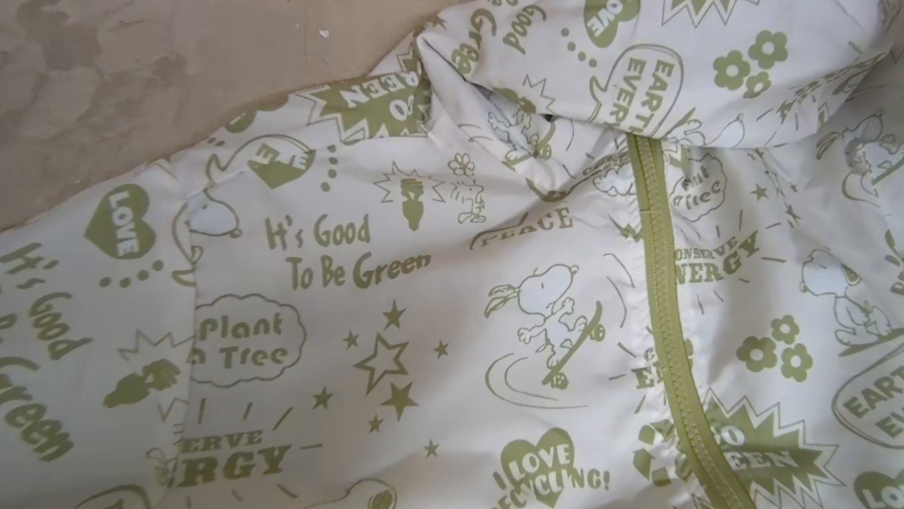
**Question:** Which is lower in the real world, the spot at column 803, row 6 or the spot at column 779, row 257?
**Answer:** The spot at column 779, row 257.

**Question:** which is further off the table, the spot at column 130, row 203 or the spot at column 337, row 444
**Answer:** The spot at column 130, row 203.

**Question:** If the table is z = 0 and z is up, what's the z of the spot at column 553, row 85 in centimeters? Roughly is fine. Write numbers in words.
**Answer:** Four centimetres.

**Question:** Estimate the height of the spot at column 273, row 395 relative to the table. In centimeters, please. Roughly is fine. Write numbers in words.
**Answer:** Zero centimetres.

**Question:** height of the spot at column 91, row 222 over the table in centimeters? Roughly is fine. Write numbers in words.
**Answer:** Three centimetres.

